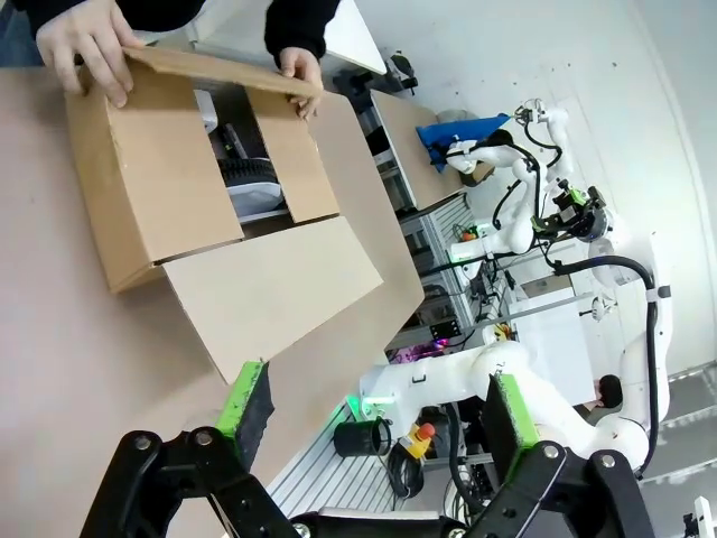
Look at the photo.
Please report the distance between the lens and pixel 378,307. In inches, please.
around 33.8 in

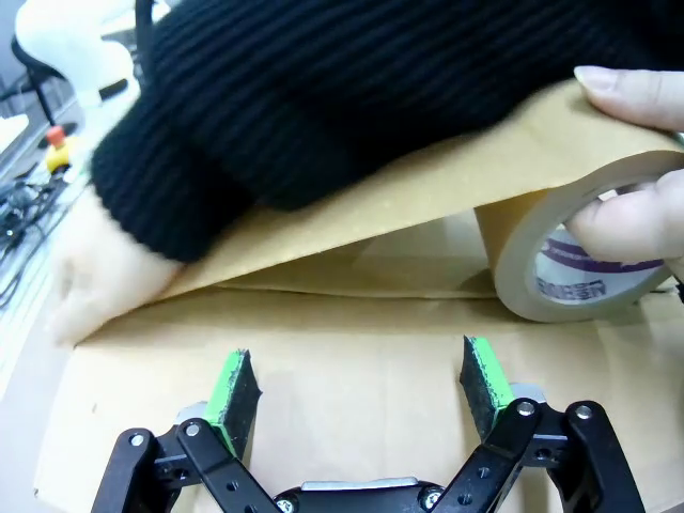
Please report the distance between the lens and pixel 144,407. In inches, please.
around 5.5 in

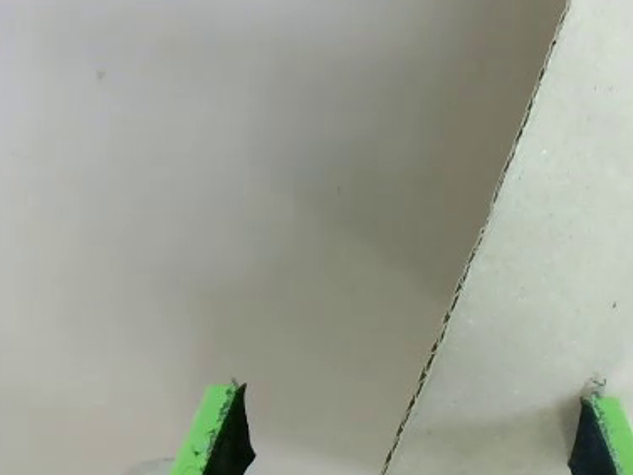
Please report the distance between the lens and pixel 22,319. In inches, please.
around 10.8 in

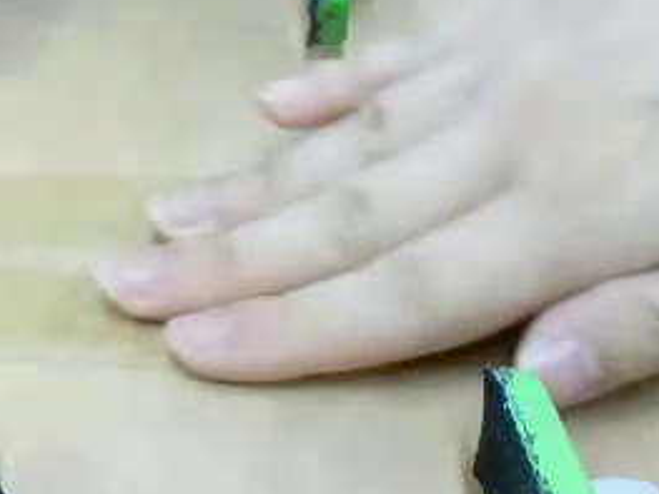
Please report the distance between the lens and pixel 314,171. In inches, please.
around 7.0 in

